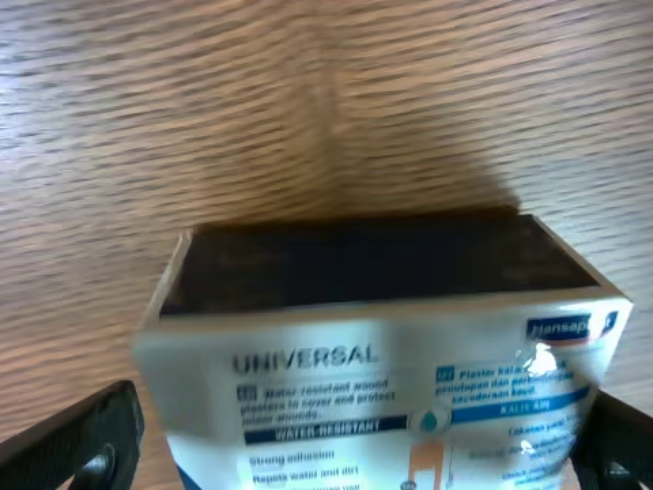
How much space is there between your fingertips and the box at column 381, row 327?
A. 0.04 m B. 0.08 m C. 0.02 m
A
